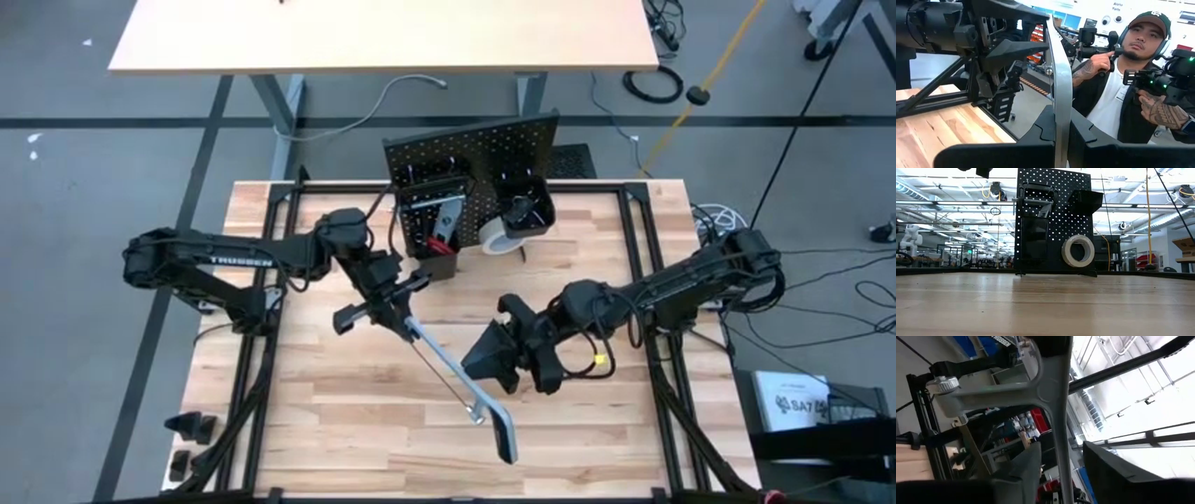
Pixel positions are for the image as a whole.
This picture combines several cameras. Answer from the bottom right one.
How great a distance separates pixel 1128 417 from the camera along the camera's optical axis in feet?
10.647

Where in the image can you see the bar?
(1063, 429)

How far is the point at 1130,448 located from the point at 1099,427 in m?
1.767

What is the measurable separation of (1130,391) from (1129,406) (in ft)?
1.072

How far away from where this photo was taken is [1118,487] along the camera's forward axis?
0.063 meters

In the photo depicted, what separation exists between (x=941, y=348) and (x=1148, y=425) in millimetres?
4353

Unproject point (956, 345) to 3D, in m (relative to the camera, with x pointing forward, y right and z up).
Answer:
(3.643, -2.177, 1.839)

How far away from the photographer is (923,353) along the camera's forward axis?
226.3cm

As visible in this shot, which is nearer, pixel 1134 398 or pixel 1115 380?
pixel 1134 398

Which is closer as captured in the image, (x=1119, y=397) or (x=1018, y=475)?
(x=1018, y=475)

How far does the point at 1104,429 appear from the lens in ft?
12.741

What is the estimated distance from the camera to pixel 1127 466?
68 mm

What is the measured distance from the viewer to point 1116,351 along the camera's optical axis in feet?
9.564

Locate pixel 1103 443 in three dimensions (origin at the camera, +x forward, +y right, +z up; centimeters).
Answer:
(303.9, 114.8, -44.8)

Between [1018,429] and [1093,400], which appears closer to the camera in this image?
[1018,429]

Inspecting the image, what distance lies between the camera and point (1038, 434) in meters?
2.555

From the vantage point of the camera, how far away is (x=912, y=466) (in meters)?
0.437

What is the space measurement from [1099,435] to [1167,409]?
6.019ft
